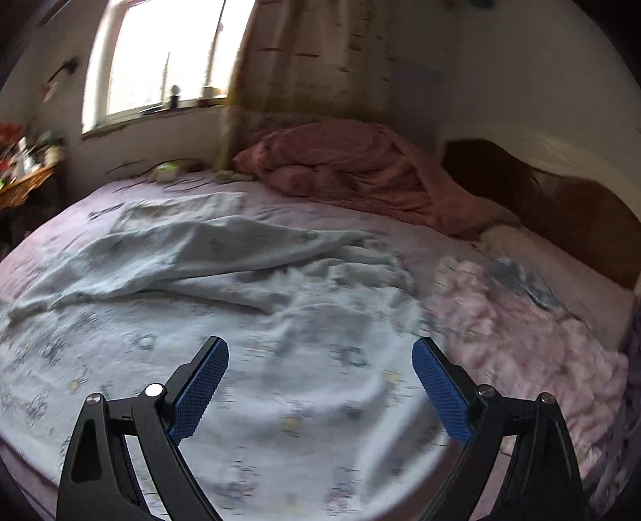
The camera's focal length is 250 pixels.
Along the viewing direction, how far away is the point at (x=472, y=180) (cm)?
The camera is 106.5 centimeters from the point at (x=472, y=180).
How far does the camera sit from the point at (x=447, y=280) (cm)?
Maybe 44.4 centimeters.
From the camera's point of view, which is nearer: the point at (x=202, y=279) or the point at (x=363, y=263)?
Closer: the point at (x=202, y=279)
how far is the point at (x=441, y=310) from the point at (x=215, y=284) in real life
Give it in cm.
Somewhere around 34.7 centimeters.
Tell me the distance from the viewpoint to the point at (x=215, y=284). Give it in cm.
32.2 centimeters from the camera.
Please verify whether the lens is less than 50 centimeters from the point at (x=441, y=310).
Yes.
